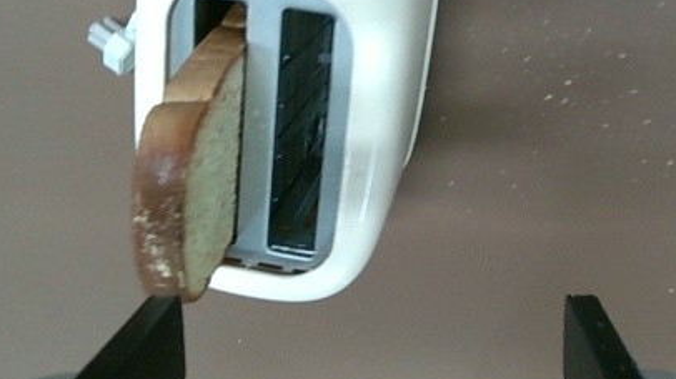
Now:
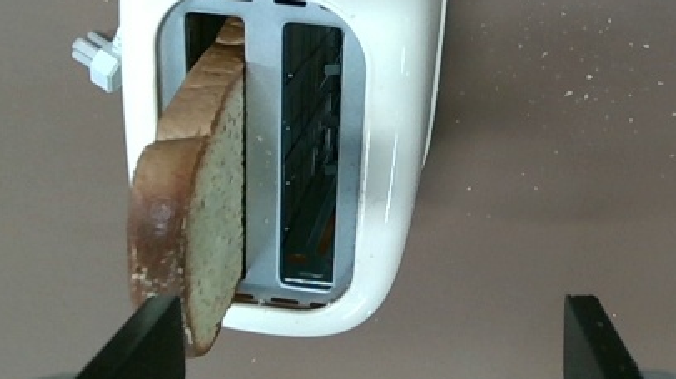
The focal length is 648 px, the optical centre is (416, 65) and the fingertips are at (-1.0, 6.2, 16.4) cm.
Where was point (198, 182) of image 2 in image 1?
[198, 140]
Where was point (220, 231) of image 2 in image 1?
[215, 193]
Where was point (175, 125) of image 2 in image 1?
[181, 90]
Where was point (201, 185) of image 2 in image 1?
[200, 143]
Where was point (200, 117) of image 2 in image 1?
[203, 84]
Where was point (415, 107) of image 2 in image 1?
[400, 92]
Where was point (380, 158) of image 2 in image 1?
[364, 136]
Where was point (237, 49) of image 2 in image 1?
[240, 31]
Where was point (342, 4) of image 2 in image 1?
out of view
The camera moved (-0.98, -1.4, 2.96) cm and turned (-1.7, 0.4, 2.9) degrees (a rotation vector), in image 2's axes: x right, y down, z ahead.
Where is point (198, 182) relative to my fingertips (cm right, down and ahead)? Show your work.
Match in image 1: (198, 140)
Lens distortion: small
Corrected for the turn = (198, 140) rotated by (1.7, -0.4, -2.9) degrees = (197, 132)
Parallax in y = 132 - 182 = -50 px
Pixels from centre = 132 - 65 = 67 px
Depth = (focal length * move down - pixels from centre * move ahead) / parallax = (648 * (-1.4) - 67 * 2.96) / (-50) = (-907.2 - 198.32) / (-50) = -1105.52 / (-50) = 22.1 cm
Right of the camera = (x - centre x) * depth / focal length = (198 - 416) * 22.1 / 648 = -7.4 cm
Down from the camera = (y - centre y) * depth / focal length = (182 - 65) * 22.1 / 648 = 4.0 cm
Offset = (right, down, depth) - fingertips = (-7.4, 4.0, 22.1) - (-1.0, 6.2, 16.4) = (-6.4, -2.2, 5.7) cm
Would closing now pinch that exact spot? no
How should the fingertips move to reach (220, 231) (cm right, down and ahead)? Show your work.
Match in image 1: (215, 193)
Lens distortion: small
Corrected for the turn = (215, 193) rotated by (1.7, -0.4, -2.9) degrees = (217, 183)
Parallax in y = 183 - 231 = -48 px
Pixels from centre = 183 - 65 = 118 px
Depth = (focal length * move down - pixels from centre * move ahead) / parallax = (648 * (-1.4) - 118 * 2.96) / (-48) = (-907.2 - 349.28) / (-48) = -1256.48 / (-48) = 26.2 cm
Right of the camera = (x - centre x) * depth / focal length = (220 - 416) * 26.2 / 648 = -7.9 cm
Down from the camera = (y - centre y) * depth / focal length = (231 - 65) * 26.2 / 648 = 6.7 cm
Offset = (right, down, depth) - fingertips = (-7.9, 6.7, 26.2) - (-1.0, 6.2, 16.4) = (-6.9, 0.5, 9.8) cm
Would closing now pinch that exact spot? no
